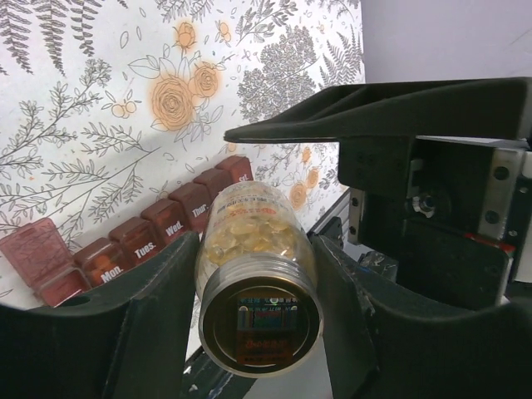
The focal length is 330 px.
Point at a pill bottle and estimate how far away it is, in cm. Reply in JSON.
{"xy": [261, 317], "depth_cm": 10.3}
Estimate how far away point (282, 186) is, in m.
0.404
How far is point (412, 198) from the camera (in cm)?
17.6
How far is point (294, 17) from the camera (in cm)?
36.7
